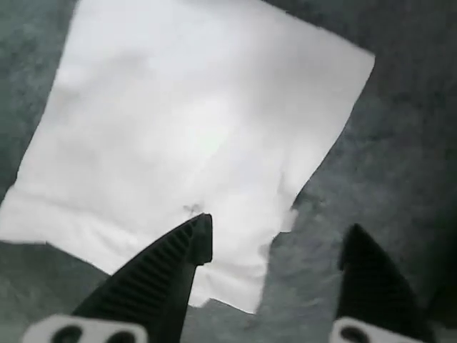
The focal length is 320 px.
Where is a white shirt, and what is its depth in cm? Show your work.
Position in the image: (193, 121)
Edges: (51, 90), (303, 186)
Size in the image = sqrt((303 - 51)^2 + (186 - 90)^2) = 270 px
True size ≈ 16.1 cm
Depth = focal length * true size / size in the image = 320 * 16.1 / 270 = 19.1 cm
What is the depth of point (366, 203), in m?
0.200
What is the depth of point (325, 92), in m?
0.181
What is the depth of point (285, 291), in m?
0.225
